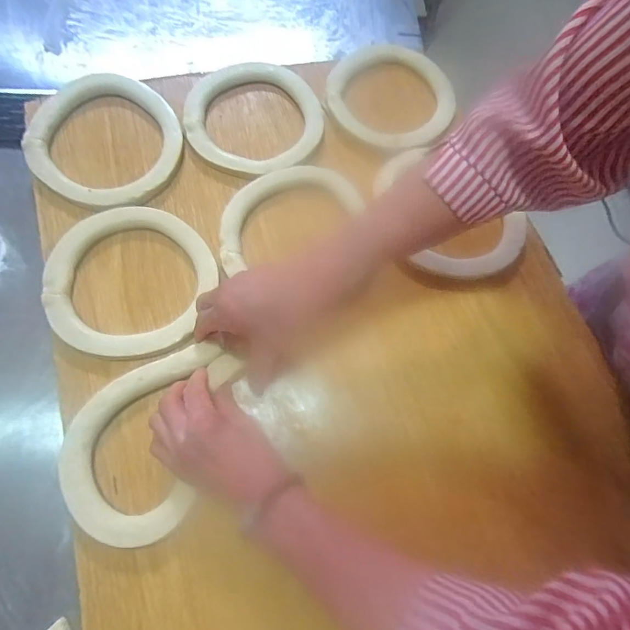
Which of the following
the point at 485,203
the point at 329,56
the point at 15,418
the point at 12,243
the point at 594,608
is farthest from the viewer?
the point at 329,56

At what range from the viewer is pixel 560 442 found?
15.57 inches

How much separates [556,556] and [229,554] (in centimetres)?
28.5

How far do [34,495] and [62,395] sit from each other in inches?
3.64

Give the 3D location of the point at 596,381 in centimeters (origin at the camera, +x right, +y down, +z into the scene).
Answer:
(28.6, 6.7, 42.0)

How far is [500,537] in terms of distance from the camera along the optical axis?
36.2 cm

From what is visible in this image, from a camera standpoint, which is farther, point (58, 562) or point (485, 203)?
point (58, 562)

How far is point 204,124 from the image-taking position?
1.688 ft

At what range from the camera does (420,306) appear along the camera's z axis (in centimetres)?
44.2

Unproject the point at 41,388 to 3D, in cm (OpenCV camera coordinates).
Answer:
(-27.9, 7.5, 42.2)

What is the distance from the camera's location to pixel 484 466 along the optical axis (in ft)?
1.284

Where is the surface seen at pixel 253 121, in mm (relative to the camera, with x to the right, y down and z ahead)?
(-78, -248, 529)

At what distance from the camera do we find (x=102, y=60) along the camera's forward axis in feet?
1.964

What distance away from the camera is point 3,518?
14.39 inches

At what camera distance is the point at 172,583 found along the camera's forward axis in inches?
13.79

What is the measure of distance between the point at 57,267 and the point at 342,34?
1.682 feet

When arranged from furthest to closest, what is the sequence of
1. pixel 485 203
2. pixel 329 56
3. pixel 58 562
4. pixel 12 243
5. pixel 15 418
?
pixel 329 56
pixel 12 243
pixel 15 418
pixel 58 562
pixel 485 203

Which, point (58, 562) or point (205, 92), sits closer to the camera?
point (58, 562)

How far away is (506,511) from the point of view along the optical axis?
37.3 cm

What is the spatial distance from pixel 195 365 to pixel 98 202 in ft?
0.714

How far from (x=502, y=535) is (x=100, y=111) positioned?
630mm

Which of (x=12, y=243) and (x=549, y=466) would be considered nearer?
(x=549, y=466)

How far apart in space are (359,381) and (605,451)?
24.1cm
